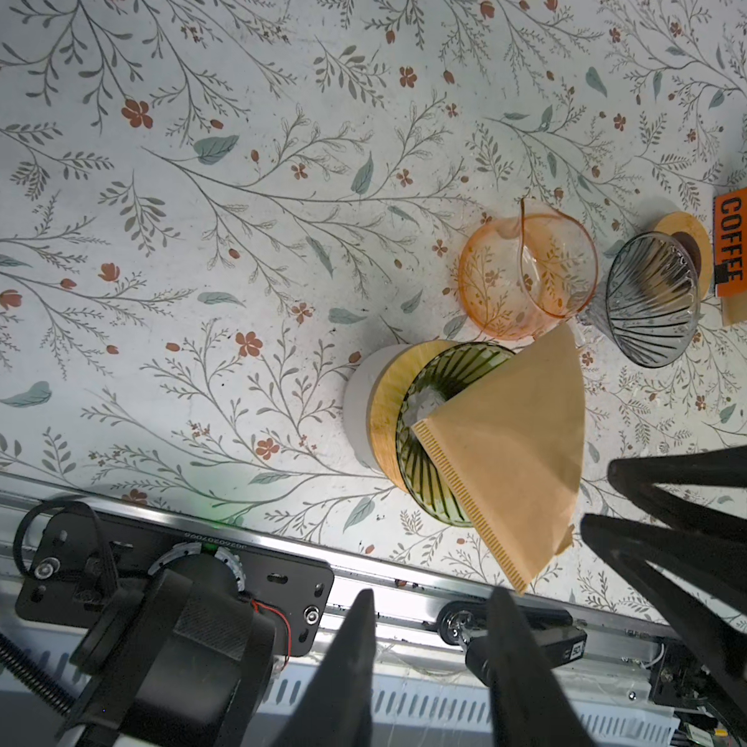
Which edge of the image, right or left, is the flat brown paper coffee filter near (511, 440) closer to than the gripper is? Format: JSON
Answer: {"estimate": "right"}
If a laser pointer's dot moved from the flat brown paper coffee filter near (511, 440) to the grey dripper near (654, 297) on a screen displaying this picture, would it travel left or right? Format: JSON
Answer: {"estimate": "right"}
